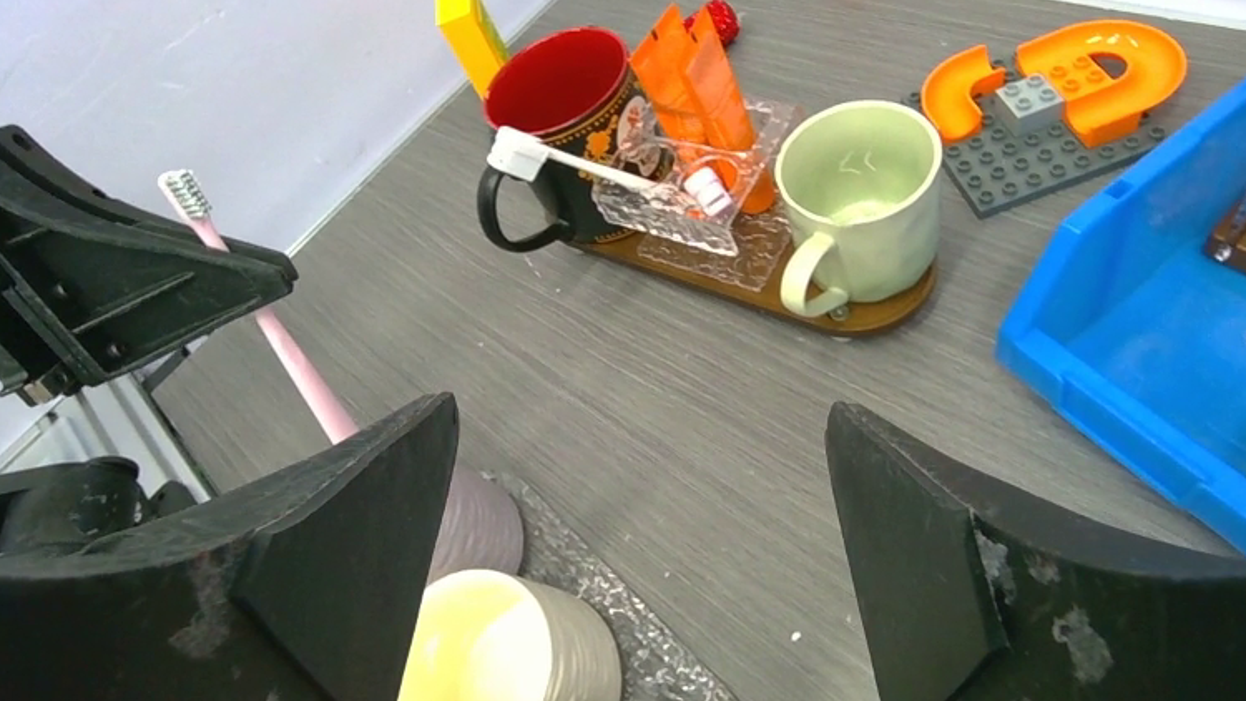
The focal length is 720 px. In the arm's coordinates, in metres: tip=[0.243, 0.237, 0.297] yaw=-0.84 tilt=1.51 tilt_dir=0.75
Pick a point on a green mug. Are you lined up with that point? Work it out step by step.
Green mug: pixel (859, 156)
Spot straight below the gripper: (814, 673)
Error right in the image ~ 0.075 m
Error up in the image ~ 0.265 m
Image right, in the arm's axes = (cos(yaw), sin(yaw)) = (cos(-0.84), sin(-0.84)) = (0.667, -0.745)
Image up, in the arm's axes = (-sin(yaw), cos(yaw)) = (0.745, 0.667)
Move = error right * image right + error up * image up = 0.075 * (0.667, -0.745) + 0.265 * (0.745, 0.667) = (0.247, 0.121) m
Goal = tip + move = (0.243, 0.237) + (0.247, 0.121) = (0.490, 0.358) m
Distance to move = sqrt(0.247**2 + 0.121**2) = 0.275 m
Lined up (within 0.02 m)? 0.275 >= 0.02, so no
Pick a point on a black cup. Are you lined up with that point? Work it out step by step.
Black cup: pixel (565, 95)
Spot straight below the gripper: (814, 673)
Error right in the image ~ -0.116 m
Error up in the image ~ 0.381 m
Image right, in the arm's axes = (cos(yaw), sin(yaw)) = (cos(-0.84), sin(-0.84)) = (0.667, -0.745)
Image up, in the arm's axes = (-sin(yaw), cos(yaw)) = (0.745, 0.667)
Move = error right * image right + error up * image up = -0.116 * (0.667, -0.745) + 0.381 * (0.745, 0.667) = (0.206, 0.341) m
Goal = tip + move = (0.243, 0.237) + (0.206, 0.341) = (0.449, 0.578) m
Distance to move = sqrt(0.206**2 + 0.341**2) = 0.398 m
Lined up (within 0.02 m)? 0.398 >= 0.02, so no
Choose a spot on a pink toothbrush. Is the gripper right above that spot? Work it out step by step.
Pink toothbrush: pixel (178, 183)
Spot straight below the gripper: (814, 673)
Error right in the image ~ -0.198 m
Error up in the image ~ 0.144 m
Image right, in the arm's axes = (cos(yaw), sin(yaw)) = (cos(-0.84), sin(-0.84)) = (0.667, -0.745)
Image up, in the arm's axes = (-sin(yaw), cos(yaw)) = (0.745, 0.667)
Move = error right * image right + error up * image up = -0.198 * (0.667, -0.745) + 0.144 * (0.745, 0.667) = (-0.025, 0.244) m
Goal = tip + move = (0.243, 0.237) + (-0.025, 0.244) = (0.218, 0.481) m
Distance to move = sqrt((-0.025)**2 + 0.244**2) = 0.245 m
Lined up (within 0.02 m)? 0.245 >= 0.02, so no
